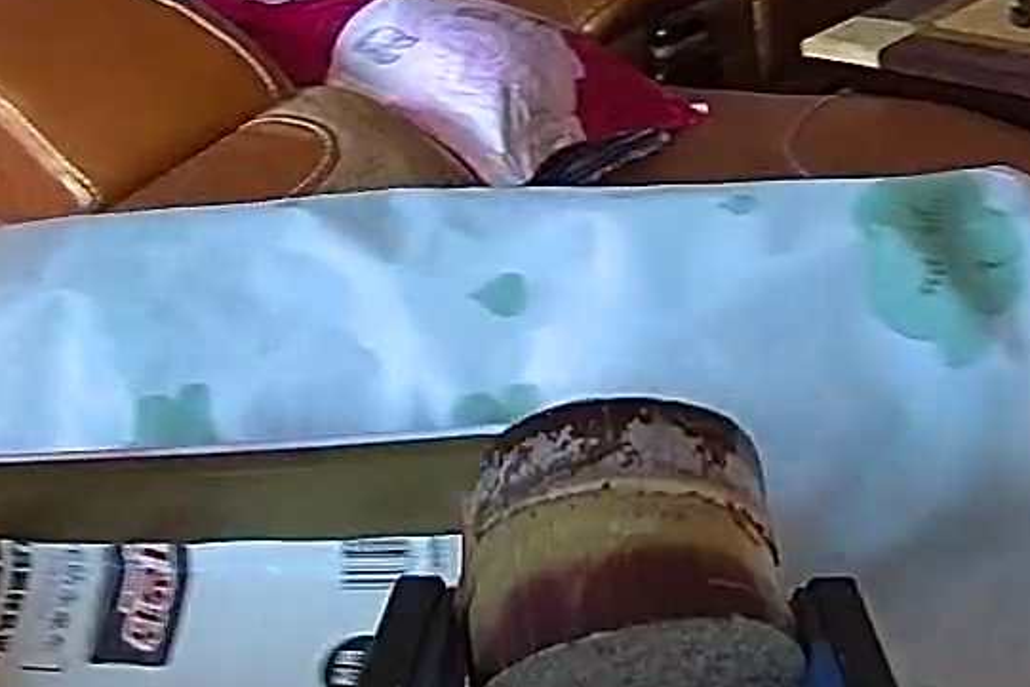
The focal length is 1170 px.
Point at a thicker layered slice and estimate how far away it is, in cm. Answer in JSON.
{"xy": [623, 617], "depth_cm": 10.3}
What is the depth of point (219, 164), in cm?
109.4
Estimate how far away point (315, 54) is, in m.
1.394
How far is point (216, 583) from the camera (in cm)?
27.8
